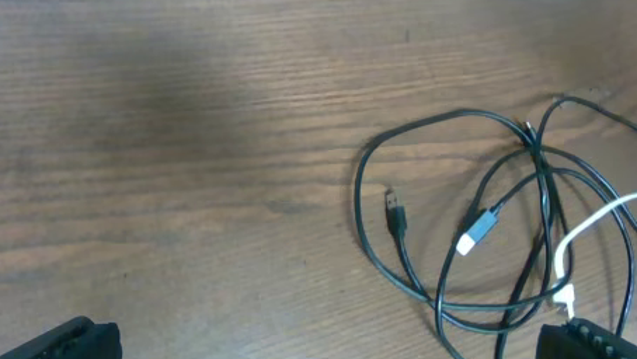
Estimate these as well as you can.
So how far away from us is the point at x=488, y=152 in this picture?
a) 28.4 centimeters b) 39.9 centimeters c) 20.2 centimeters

b)

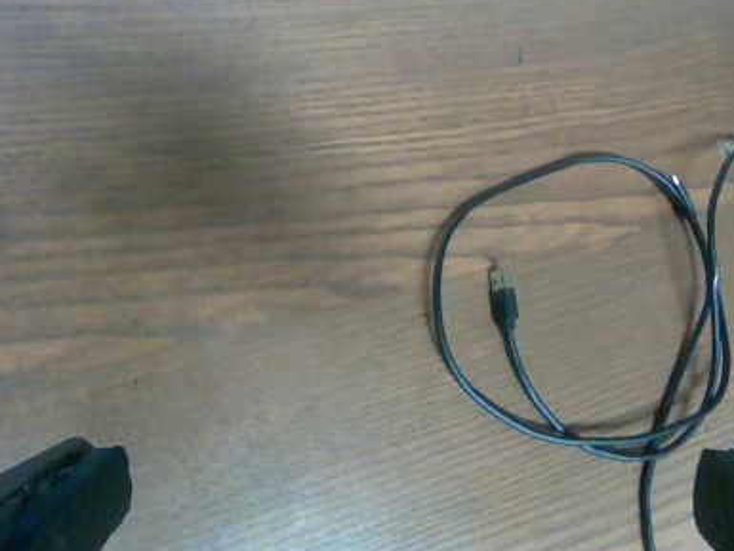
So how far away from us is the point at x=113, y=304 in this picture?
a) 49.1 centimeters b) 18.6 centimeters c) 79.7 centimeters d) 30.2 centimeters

d)

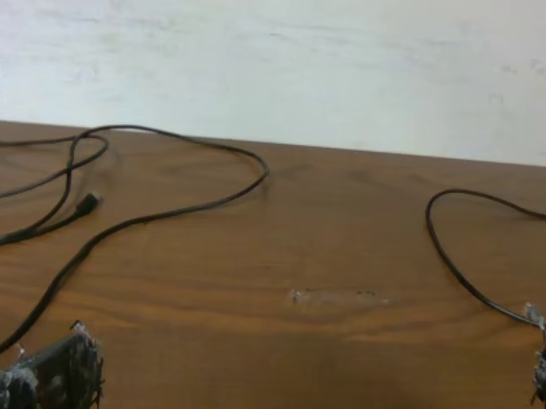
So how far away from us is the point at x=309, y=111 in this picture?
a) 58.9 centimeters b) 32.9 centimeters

a)

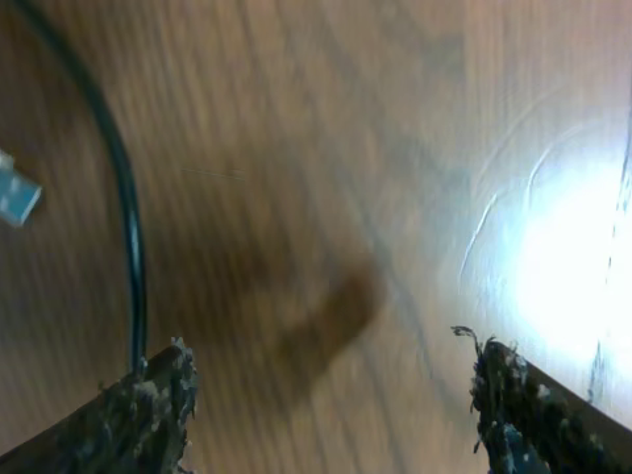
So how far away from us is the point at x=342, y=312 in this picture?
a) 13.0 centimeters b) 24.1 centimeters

a)

